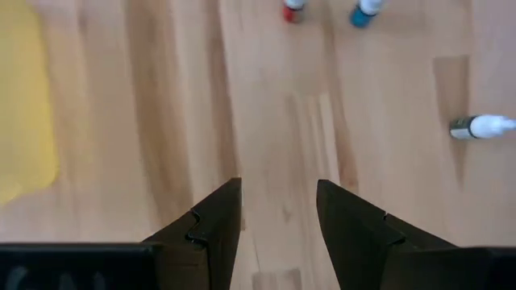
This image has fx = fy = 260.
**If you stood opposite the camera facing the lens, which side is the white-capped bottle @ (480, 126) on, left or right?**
left

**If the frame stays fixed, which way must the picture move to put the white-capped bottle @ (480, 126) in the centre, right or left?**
left

